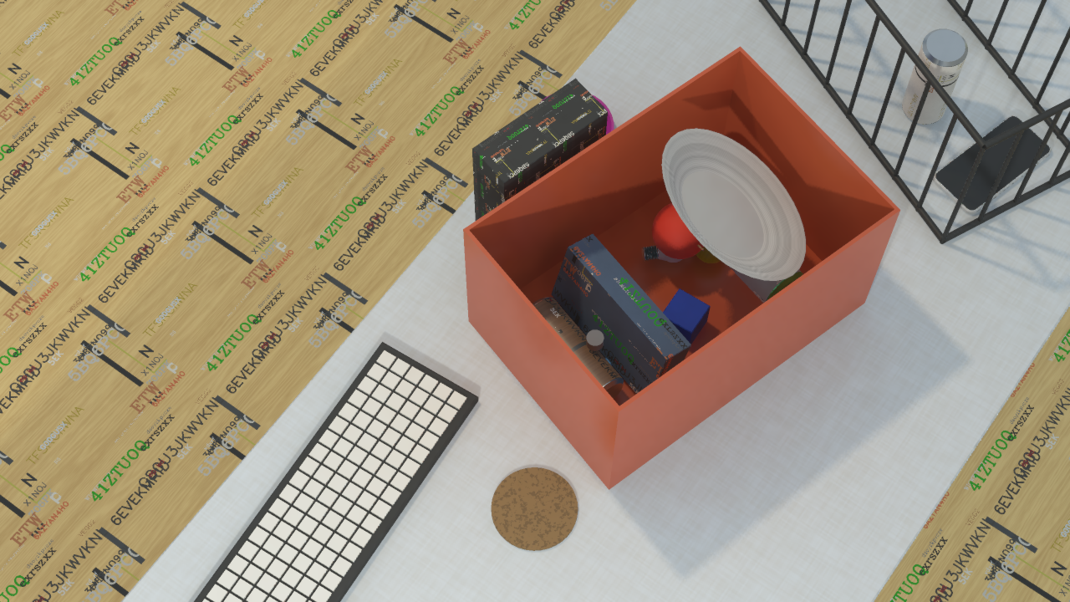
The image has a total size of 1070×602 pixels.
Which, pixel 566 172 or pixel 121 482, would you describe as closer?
pixel 566 172

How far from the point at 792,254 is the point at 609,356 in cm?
24.1

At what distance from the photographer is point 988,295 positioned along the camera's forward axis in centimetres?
209.8

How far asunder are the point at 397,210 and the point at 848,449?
1056mm

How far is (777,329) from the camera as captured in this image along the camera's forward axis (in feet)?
6.361

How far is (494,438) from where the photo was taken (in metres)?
2.013

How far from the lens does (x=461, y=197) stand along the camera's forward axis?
9.376ft

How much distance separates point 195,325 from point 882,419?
1.169m

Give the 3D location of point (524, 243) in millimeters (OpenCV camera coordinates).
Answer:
(-12, -64, 2002)

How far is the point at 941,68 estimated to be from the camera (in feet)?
6.855

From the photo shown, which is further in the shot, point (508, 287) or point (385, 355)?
point (385, 355)

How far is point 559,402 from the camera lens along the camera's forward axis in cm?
195.2

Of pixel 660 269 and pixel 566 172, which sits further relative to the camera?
pixel 660 269

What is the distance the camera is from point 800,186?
2.049 metres

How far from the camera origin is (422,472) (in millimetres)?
1980

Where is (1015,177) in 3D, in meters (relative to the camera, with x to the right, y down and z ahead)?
(0.576, -0.148, 2.160)

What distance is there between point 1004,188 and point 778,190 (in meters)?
0.330
